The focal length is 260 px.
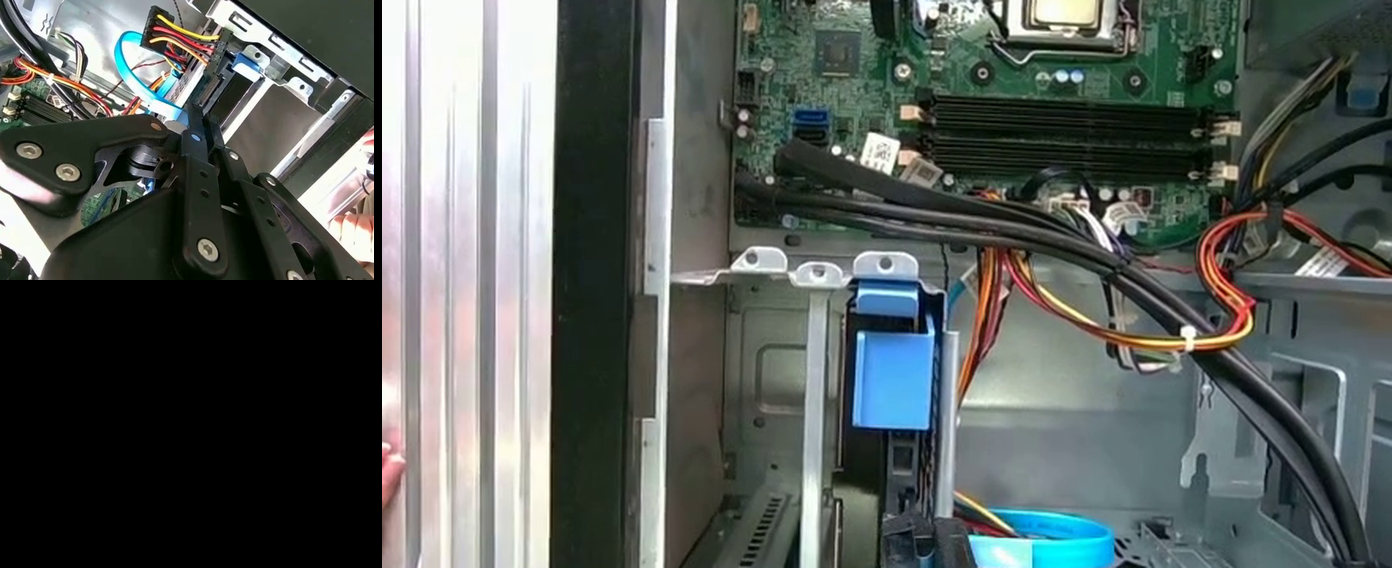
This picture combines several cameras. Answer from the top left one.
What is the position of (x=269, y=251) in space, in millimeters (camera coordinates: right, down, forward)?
(22, 30, 72)

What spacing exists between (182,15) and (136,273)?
0.273 m

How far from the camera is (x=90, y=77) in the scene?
308mm

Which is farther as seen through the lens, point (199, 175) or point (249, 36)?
point (249, 36)

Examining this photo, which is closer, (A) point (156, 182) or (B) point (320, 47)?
(A) point (156, 182)

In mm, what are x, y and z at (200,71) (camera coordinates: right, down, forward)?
(8, -43, 165)

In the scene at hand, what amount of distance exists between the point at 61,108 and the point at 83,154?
0.822 ft

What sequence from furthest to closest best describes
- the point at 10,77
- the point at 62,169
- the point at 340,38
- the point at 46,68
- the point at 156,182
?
the point at 10,77, the point at 46,68, the point at 340,38, the point at 156,182, the point at 62,169

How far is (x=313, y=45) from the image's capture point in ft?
0.445

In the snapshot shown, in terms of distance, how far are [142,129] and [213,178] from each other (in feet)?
0.113

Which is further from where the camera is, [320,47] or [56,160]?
[320,47]

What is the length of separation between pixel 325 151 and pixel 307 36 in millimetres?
74

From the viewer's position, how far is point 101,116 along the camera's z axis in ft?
0.973

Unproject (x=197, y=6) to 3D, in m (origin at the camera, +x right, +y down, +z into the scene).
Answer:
(0.005, -0.066, 0.130)

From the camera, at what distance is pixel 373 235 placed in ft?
1.223

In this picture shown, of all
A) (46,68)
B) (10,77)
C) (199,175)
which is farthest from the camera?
(10,77)

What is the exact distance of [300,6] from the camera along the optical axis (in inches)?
5.00

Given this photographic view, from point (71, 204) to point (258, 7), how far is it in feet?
0.390

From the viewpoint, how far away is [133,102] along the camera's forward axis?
0.837ft

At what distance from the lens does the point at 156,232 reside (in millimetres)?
71

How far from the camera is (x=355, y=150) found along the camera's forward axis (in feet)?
1.241

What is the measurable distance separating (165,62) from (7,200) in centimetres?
26.2

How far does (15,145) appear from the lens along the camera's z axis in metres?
0.070
